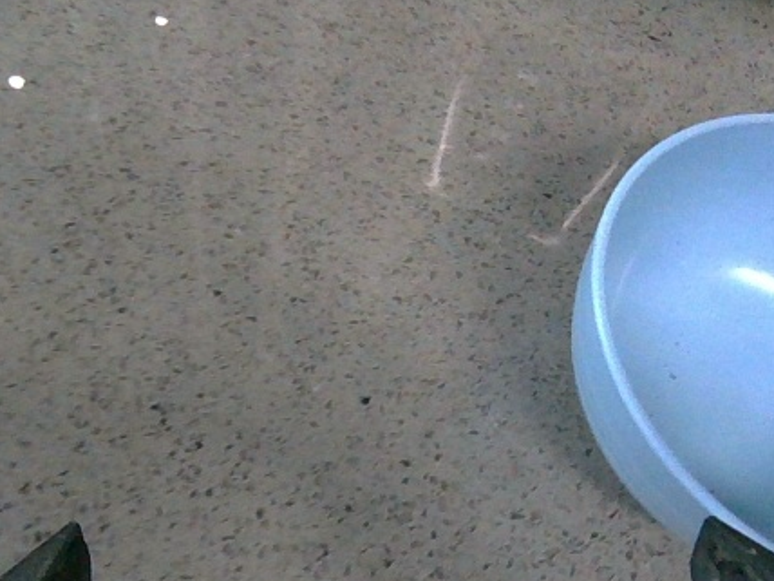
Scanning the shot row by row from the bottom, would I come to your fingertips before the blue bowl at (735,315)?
yes
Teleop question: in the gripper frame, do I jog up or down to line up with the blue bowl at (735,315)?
down
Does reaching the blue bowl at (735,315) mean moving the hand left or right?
right
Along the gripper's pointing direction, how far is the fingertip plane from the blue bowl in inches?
5.4 in
